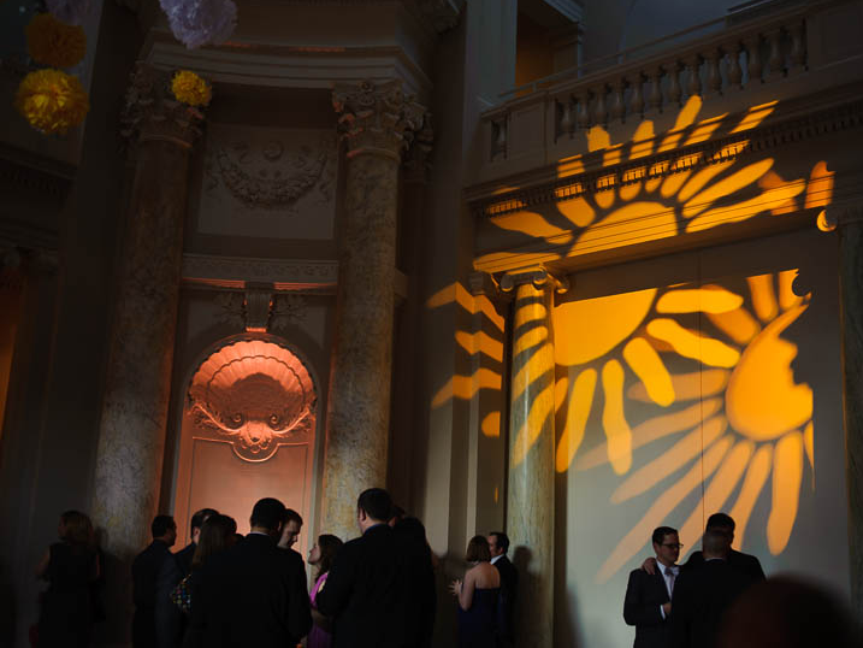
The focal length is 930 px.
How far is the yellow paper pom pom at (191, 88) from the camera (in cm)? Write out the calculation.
Edges: (170, 88), (211, 88)
True span ≈ 32.0 cm
Span in the image = 211 − 170 = 41 px
Distance = focal length × true span ÷ span in the image = 930 × 32.0 ÷ 41 = 725.9 cm
